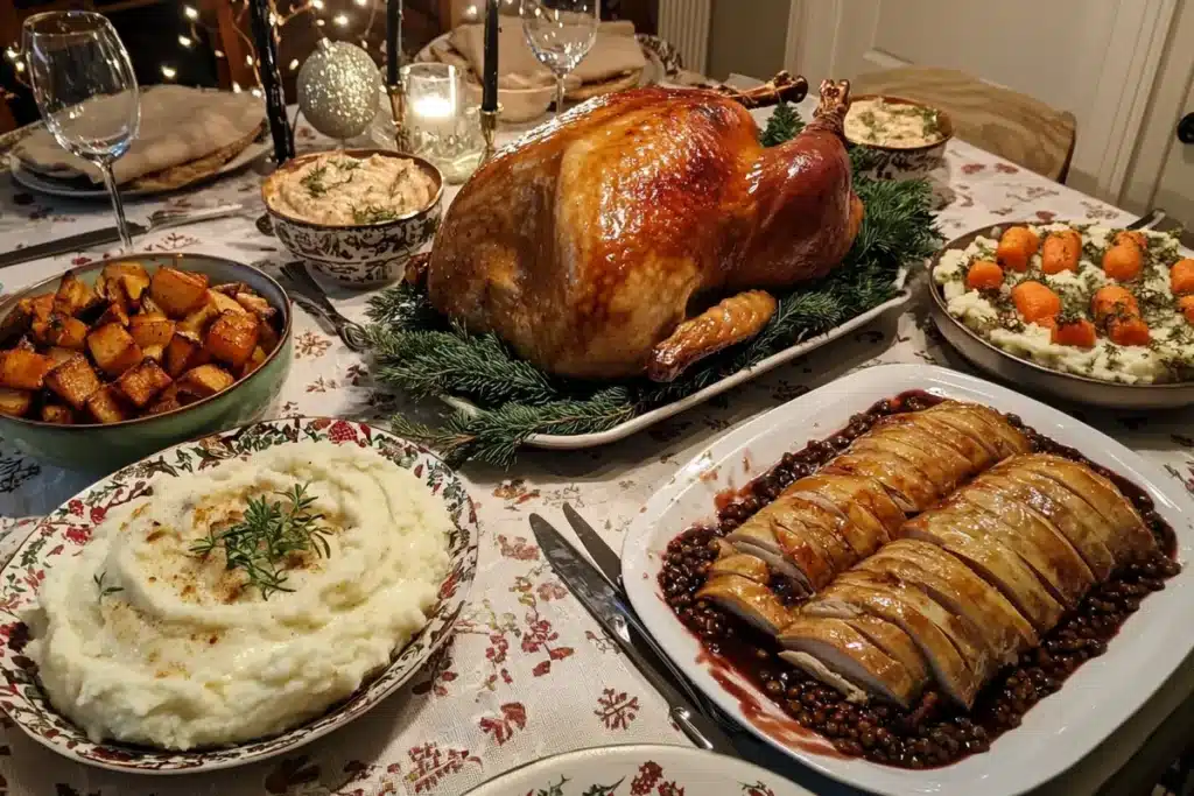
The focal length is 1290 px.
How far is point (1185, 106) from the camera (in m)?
1.555
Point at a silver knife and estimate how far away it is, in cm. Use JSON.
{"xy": [626, 634], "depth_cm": 70.9}
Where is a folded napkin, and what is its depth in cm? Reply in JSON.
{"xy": [161, 133], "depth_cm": 114.9}
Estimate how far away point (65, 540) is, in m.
0.708
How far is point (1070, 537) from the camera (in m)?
0.719
